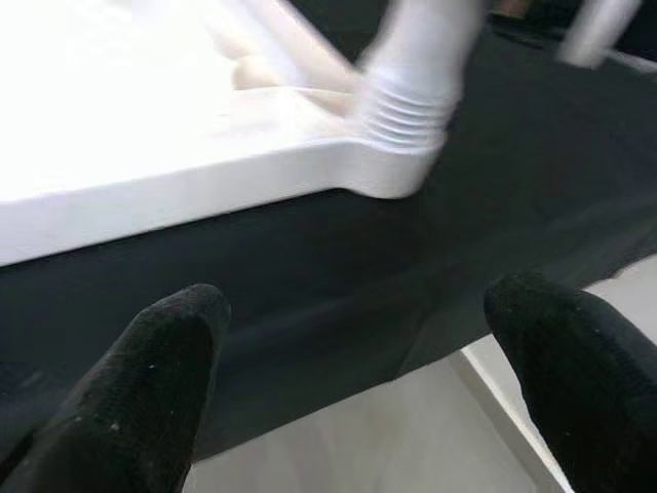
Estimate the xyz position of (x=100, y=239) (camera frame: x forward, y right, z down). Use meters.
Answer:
(0.207, -0.116, -0.003)

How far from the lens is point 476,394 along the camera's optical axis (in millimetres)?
864

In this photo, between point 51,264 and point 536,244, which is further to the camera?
point 536,244

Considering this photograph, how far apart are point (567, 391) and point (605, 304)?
1.8cm

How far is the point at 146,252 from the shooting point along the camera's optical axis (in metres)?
0.211

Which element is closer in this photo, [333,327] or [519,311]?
[519,311]

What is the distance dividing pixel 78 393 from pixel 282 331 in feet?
0.460

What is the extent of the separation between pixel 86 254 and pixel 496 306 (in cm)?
19.4

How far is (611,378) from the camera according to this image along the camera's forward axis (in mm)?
65

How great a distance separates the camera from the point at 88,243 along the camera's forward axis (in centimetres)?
20.5

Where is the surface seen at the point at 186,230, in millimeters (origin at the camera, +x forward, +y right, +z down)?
(226, -79, -8)

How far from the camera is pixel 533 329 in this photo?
8.2cm

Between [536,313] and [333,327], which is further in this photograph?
[333,327]

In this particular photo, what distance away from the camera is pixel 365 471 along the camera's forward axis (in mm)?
809

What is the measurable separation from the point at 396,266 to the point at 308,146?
0.084 m

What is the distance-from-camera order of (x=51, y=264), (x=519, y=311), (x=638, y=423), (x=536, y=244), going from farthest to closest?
(x=536, y=244)
(x=51, y=264)
(x=519, y=311)
(x=638, y=423)

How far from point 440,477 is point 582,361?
0.875 metres

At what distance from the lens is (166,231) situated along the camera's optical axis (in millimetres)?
223

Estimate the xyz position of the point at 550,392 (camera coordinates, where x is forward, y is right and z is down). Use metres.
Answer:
(0.076, 0.040, 0.027)

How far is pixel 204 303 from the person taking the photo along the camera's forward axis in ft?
0.290

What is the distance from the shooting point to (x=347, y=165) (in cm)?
25.3

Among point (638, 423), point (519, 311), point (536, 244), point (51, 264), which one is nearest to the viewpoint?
point (638, 423)

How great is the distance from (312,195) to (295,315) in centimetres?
8.6
